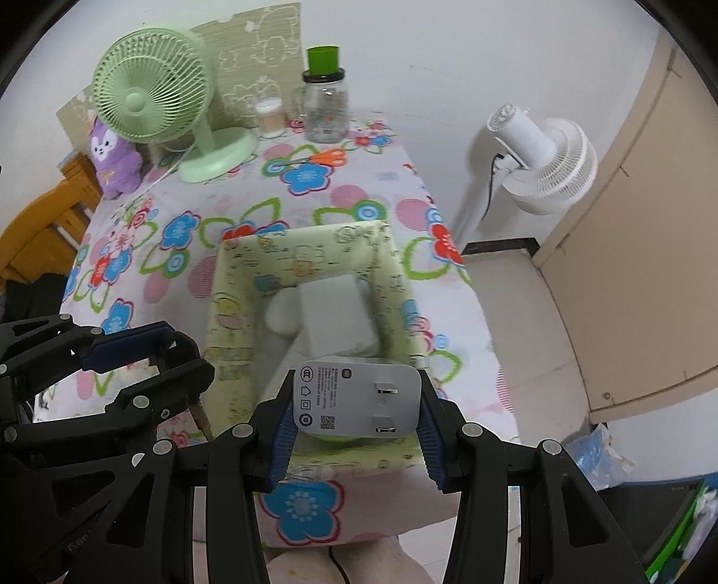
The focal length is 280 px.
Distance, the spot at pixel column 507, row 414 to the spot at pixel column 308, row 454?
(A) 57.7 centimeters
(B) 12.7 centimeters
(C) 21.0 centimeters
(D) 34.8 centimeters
(C)

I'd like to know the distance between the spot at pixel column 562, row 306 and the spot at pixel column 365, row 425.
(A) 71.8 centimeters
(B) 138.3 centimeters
(B)

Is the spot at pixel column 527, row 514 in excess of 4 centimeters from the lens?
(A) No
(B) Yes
(B)

